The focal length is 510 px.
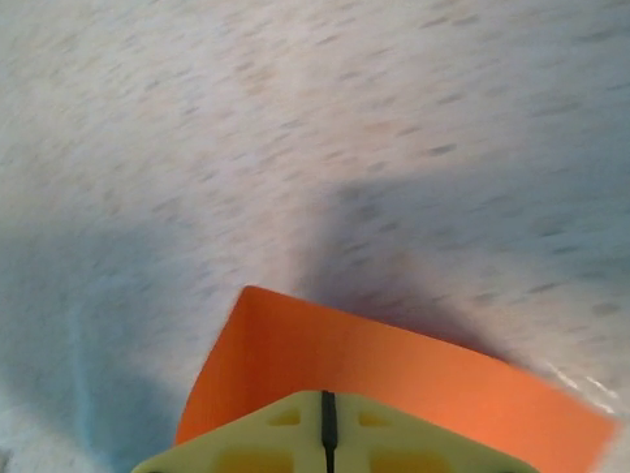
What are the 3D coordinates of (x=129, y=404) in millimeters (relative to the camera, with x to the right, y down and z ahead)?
(-92, 84, 255)

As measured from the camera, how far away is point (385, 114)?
0.140 meters

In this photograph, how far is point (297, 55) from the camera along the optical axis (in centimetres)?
15.9

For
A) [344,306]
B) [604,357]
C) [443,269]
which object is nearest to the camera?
[604,357]

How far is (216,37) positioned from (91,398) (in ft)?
0.687

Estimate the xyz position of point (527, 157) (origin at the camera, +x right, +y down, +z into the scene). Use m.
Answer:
(0.049, -0.018, 0.116)

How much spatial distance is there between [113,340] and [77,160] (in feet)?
0.312

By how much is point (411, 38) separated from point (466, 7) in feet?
0.052

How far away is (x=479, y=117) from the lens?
0.123 metres

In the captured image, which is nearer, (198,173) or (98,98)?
(198,173)

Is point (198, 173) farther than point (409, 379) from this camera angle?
Yes

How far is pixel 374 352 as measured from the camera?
14.3 cm

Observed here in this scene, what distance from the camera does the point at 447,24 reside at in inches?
4.94

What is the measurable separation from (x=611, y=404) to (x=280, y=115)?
12.2cm

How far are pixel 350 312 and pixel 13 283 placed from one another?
289mm

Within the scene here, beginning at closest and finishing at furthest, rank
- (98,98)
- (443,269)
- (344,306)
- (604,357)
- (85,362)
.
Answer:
(604,357) < (443,269) < (344,306) < (98,98) < (85,362)

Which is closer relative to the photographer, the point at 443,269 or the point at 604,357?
the point at 604,357

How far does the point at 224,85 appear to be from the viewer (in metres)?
0.183

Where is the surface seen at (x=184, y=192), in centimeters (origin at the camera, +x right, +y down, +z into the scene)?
(-5.3, -1.8, 20.6)

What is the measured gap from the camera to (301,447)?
7.0 centimetres

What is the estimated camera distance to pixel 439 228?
13.3 centimetres

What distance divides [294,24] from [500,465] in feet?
0.451

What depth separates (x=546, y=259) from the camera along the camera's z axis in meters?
0.115
